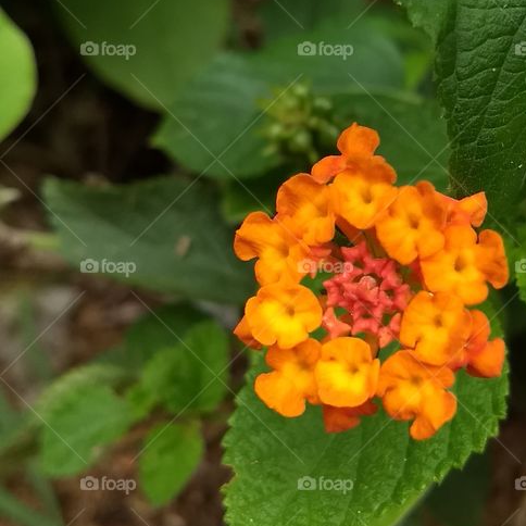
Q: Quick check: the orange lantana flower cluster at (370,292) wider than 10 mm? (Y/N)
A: Y
